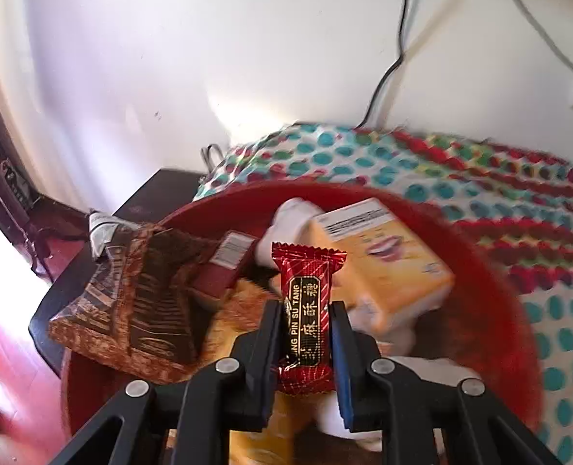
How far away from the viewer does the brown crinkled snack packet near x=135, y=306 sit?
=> 0.156 m
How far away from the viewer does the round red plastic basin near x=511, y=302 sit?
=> 0.158 m
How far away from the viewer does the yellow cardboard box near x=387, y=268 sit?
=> 0.162 m
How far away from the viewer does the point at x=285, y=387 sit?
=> 0.098 m
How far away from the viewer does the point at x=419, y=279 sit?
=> 0.154 m
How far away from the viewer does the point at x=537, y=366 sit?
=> 0.122 m
